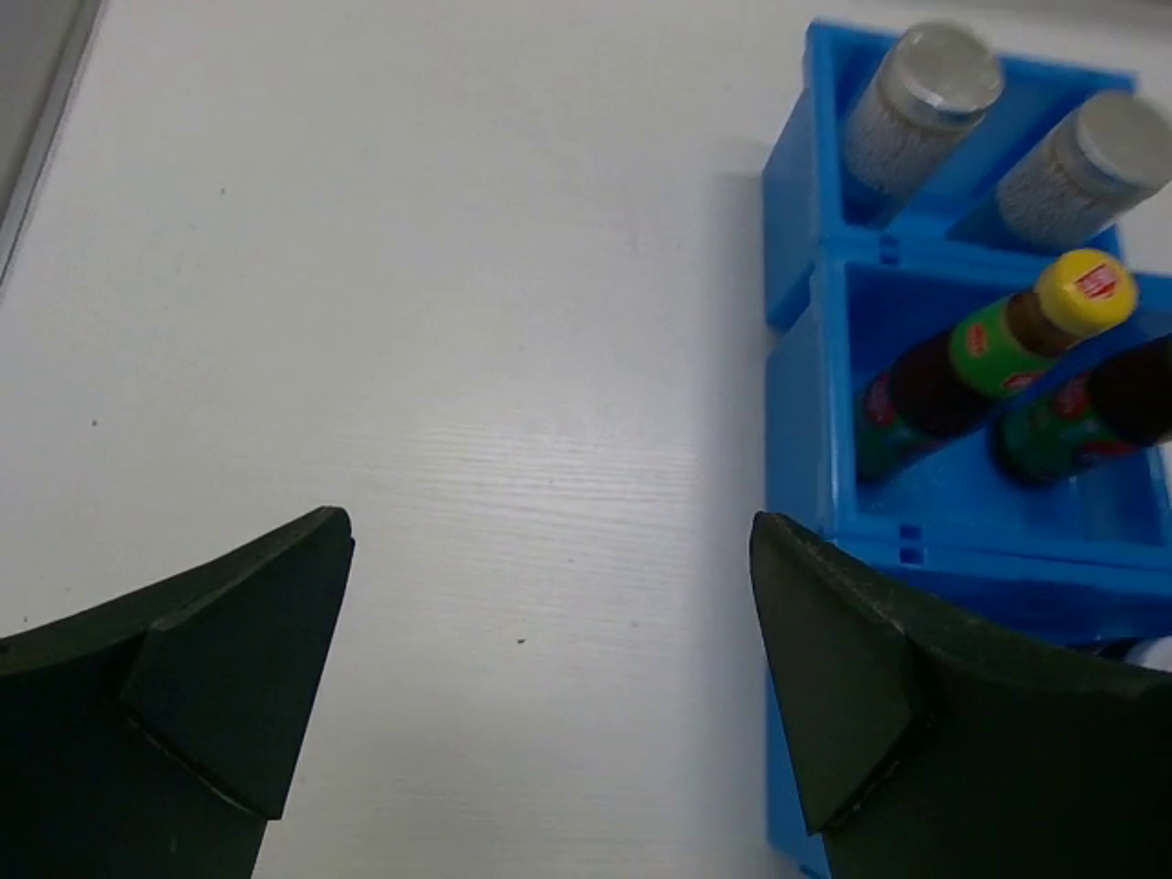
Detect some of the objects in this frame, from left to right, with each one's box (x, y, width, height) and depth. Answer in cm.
1. blue plastic bin: [764, 22, 371, 308]; 40.7 cm
2. blue plastic bin: [765, 255, 407, 327]; 39.1 cm
3. blue plastic bin: [765, 540, 407, 339]; 33.6 cm
4. clear spice jar: [841, 20, 164, 207]; 34.9 cm
5. bottle with yellow cap: [853, 249, 284, 233]; 33.6 cm
6. clear spice jar: [949, 92, 223, 159]; 34.7 cm
7. dark sauce bottle: [991, 337, 181, 148]; 36.9 cm

